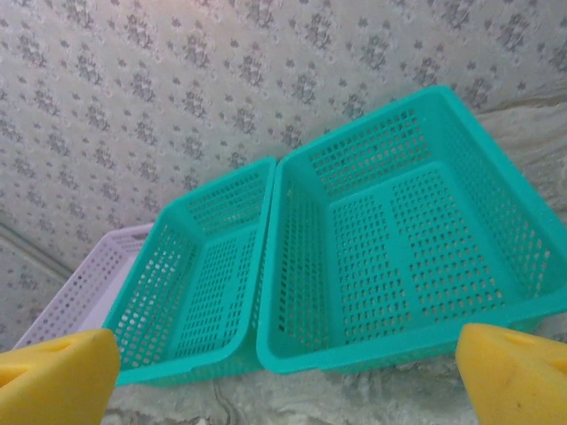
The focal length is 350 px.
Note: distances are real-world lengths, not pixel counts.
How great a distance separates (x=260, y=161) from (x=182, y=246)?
8.69 inches

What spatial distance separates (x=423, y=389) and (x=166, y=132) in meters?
0.55

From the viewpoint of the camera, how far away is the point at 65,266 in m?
0.90

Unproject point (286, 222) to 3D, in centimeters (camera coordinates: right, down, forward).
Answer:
(0.2, 1.3, 45.3)

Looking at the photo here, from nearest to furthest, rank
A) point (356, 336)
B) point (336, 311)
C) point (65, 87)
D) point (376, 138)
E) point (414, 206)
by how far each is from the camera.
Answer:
1. point (356, 336)
2. point (336, 311)
3. point (414, 206)
4. point (376, 138)
5. point (65, 87)

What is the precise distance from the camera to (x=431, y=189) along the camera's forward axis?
1.570 feet

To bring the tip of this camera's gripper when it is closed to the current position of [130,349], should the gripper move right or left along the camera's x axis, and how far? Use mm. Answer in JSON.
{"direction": "left", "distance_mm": 219}

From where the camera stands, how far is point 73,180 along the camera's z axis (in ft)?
2.33

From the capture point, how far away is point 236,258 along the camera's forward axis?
608mm

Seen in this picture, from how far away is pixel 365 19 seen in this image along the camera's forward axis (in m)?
0.47

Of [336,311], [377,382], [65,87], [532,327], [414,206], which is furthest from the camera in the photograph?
[65,87]

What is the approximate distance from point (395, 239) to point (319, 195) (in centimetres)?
15.5

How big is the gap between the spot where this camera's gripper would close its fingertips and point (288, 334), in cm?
26.3

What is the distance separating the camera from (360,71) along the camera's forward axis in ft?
1.70

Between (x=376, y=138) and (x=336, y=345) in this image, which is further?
(x=376, y=138)

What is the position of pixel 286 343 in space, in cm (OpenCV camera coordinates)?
(0.2, 12.6, 33.1)

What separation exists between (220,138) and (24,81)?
0.34 m

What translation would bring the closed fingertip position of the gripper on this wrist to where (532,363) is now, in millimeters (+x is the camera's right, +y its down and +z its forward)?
(48, -5, -25)

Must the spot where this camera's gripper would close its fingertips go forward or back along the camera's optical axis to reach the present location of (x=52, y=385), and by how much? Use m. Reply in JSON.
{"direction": "back", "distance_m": 0.024}

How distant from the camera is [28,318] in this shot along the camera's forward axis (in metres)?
0.81

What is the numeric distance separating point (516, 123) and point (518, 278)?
10.76 inches

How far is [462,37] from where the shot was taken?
47.6 cm

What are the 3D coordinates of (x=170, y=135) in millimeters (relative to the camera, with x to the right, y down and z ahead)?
(-205, -139, 621)

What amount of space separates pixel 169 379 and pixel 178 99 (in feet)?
1.39

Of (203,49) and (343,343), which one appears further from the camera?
(203,49)

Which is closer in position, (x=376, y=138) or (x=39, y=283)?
(x=376, y=138)

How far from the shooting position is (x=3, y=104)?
607mm
